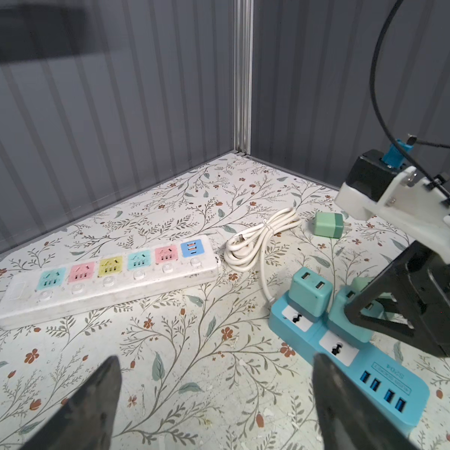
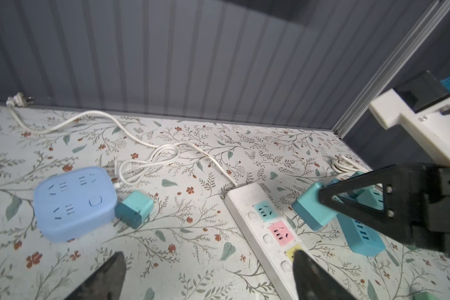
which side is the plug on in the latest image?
Right
